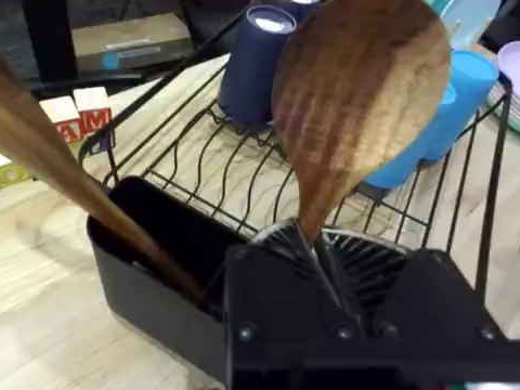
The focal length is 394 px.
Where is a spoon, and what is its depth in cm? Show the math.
Position in the image: (363, 98)
Opposite edges: (287, 45), (398, 153)
Size in the image = sqrt((398 - 287)**2 + (153 - 45)**2) = 155 px
True size ~ 7.0 cm
Depth = focal length * true size / size in the image = 394 * 7.0 / 155 = 17.8 cm
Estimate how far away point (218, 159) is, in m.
0.430
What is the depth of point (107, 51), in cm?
179.4
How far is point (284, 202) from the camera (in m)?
0.409
